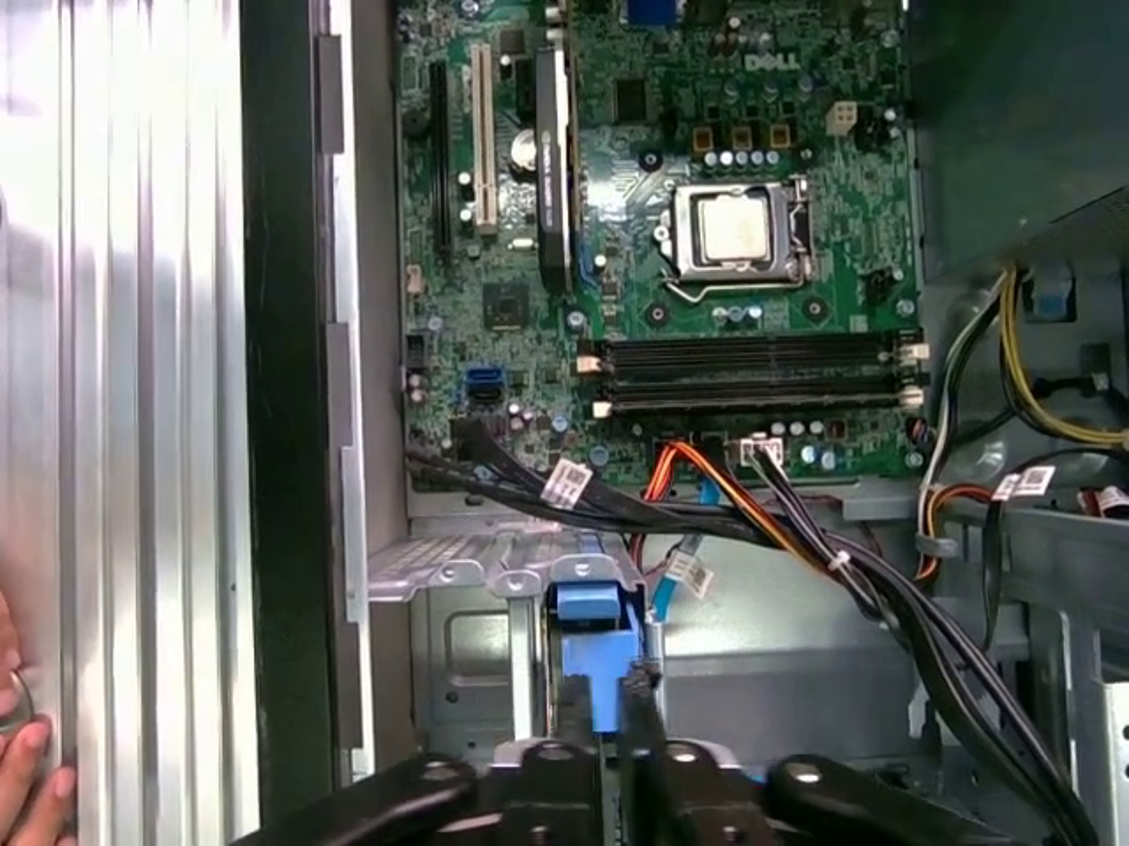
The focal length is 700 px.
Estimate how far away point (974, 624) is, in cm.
26.8
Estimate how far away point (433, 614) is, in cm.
33.9
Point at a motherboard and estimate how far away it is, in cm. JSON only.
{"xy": [657, 192], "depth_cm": 33.2}
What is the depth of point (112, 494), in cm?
34.6
